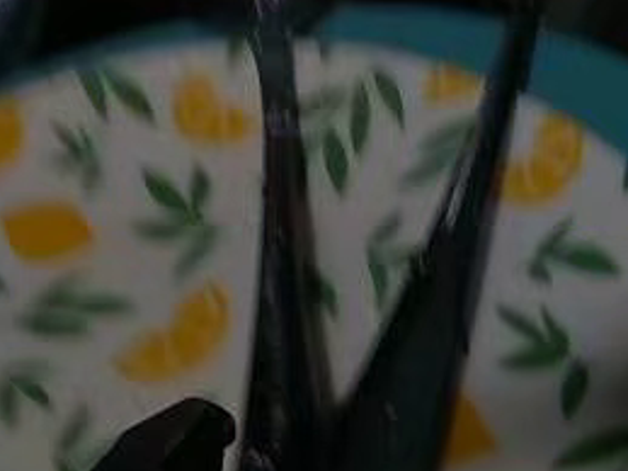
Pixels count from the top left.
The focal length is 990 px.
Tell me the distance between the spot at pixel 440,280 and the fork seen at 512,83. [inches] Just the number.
1.6
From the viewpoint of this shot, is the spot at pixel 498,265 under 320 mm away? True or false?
true
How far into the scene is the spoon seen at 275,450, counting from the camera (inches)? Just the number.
5.0
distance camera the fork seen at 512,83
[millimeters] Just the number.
164
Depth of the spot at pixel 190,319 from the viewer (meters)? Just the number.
0.159
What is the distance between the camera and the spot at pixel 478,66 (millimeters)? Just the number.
169
